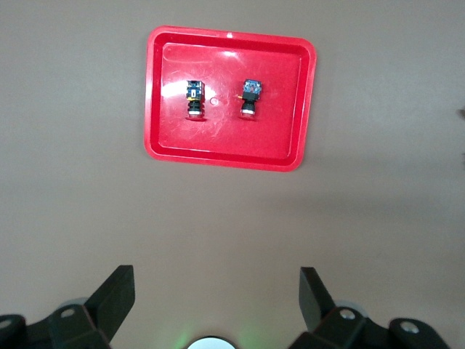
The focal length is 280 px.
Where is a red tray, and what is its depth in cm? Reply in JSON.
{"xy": [220, 58], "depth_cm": 57.7}
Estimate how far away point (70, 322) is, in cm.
10.1
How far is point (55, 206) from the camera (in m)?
0.649
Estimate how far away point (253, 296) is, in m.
0.691
